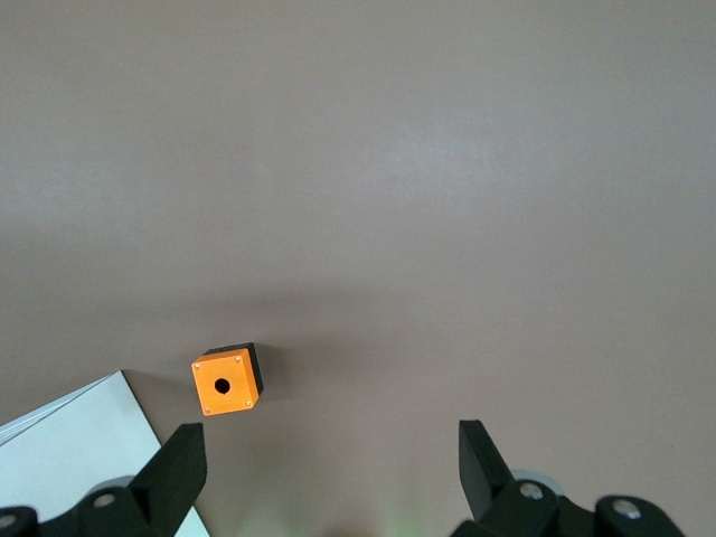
From where the picture was taken, the spot at (63, 31) is about 0.593 metres away.
From the lens, the spot at (172, 197) is about 0.619 metres away.
From the spot at (63, 31) to the spot at (348, 201) it is 0.458 metres.
Measured from the camera, the spot at (448, 66) is 0.584 metres away.
The spot at (69, 184) lies at roughly 0.621 metres from the camera.
A straight line from the spot at (448, 66) to the spot at (472, 433) would be 0.560 metres long.
